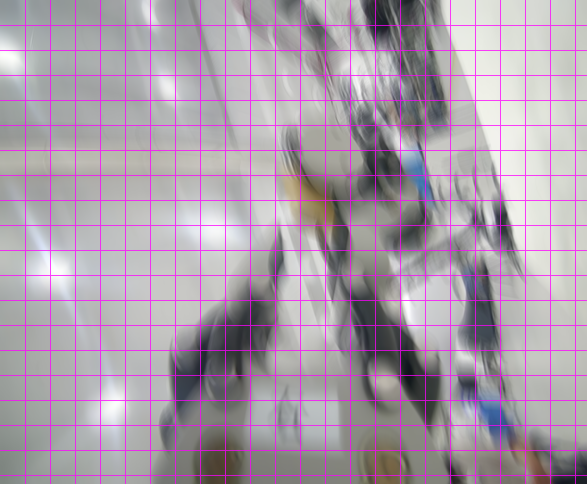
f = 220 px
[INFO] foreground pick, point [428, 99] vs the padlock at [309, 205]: The padlock at [309, 205]
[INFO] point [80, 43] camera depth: 2.39 m
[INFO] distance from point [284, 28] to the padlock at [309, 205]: 7.66 m
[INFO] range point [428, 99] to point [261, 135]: 3.78 m
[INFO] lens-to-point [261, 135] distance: 4.25 m
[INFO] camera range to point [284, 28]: 5.74 m
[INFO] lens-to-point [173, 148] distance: 2.52 m
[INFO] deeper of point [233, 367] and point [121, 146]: Point [121, 146]
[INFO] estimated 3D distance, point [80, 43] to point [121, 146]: 1.70 m
